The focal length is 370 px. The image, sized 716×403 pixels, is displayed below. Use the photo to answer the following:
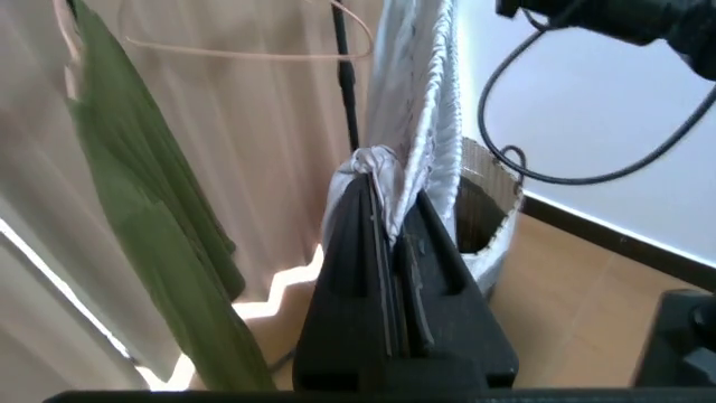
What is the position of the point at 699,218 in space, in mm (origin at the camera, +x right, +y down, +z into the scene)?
(990, 51, 1038)

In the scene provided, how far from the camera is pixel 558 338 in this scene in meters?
1.056

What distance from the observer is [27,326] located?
0.761 metres

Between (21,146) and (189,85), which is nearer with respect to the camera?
(21,146)

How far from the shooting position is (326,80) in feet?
3.383

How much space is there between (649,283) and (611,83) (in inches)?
25.94

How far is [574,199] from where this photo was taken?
1288mm

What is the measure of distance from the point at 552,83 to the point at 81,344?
149.7 cm

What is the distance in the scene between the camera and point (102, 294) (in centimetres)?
83.5

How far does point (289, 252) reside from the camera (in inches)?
48.65

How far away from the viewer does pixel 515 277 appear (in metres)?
1.231

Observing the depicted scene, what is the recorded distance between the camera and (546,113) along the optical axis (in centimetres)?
120.8

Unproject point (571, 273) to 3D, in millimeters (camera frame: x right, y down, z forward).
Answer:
(727, 245, 1221)

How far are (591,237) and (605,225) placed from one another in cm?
7.0

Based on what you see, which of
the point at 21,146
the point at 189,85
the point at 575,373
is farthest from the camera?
the point at 575,373

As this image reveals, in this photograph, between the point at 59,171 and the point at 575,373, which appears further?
the point at 575,373

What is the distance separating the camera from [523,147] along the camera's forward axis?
1329mm

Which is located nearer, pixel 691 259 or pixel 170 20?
pixel 170 20

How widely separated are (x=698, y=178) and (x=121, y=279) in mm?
1520

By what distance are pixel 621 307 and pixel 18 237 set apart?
1.547m

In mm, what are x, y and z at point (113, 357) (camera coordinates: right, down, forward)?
(-628, 405, 931)

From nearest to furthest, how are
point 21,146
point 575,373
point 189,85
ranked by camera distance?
point 21,146
point 189,85
point 575,373

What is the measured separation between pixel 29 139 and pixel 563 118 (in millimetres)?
1369
